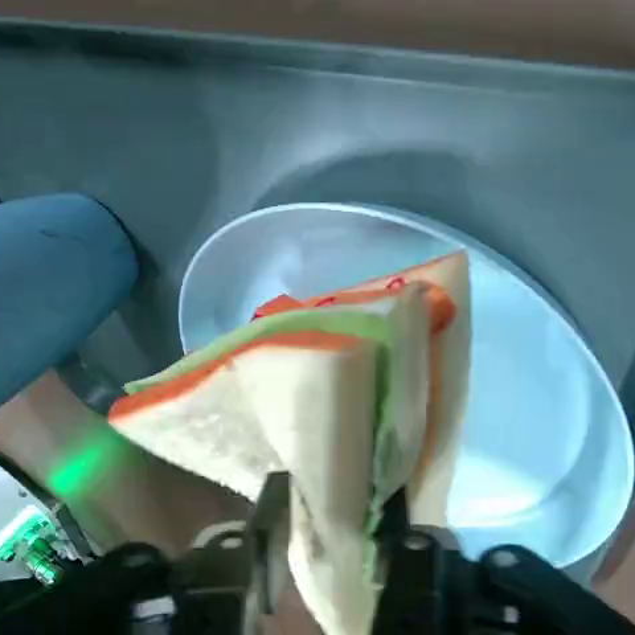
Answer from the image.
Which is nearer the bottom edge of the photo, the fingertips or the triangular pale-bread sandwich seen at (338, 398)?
the fingertips
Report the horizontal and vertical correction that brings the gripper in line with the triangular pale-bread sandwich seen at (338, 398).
right: 0.3 centimetres, up: 4.5 centimetres
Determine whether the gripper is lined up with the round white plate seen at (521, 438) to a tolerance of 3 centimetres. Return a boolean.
false
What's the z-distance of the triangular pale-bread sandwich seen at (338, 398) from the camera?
10.2 centimetres
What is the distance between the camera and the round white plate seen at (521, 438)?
19.2 centimetres
